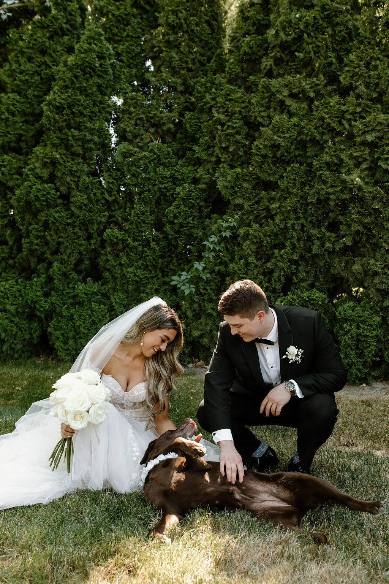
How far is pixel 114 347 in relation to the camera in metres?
3.78

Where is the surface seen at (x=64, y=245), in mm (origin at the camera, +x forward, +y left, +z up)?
(6668, 2059, 742)

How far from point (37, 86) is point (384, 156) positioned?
546 centimetres

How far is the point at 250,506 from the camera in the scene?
270cm

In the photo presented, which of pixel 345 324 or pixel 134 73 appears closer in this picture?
pixel 345 324

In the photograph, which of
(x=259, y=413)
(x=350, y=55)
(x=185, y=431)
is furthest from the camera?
(x=350, y=55)

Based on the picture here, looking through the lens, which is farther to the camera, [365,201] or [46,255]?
[46,255]

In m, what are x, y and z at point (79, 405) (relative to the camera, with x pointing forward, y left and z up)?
(2.96, 0.81, -0.80)

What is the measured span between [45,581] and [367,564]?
1655mm

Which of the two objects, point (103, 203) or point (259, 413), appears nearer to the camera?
point (259, 413)

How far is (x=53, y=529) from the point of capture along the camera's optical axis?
2.54m

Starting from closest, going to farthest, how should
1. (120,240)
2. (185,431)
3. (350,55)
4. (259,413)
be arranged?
(185,431) < (259,413) < (350,55) < (120,240)

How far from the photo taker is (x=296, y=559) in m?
2.25

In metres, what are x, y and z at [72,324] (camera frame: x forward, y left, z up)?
(6.64, 1.92, -0.51)

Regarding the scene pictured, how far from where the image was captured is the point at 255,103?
20.1 ft

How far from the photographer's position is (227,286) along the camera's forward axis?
251 inches

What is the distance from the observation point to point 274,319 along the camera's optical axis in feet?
11.5

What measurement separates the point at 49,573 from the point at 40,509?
0.73 metres

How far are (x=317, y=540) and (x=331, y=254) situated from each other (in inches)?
164

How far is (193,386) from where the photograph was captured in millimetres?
5777

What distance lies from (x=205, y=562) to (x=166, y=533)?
1.09ft

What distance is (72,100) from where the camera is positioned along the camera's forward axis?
21.3ft

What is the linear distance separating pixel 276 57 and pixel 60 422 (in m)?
5.70
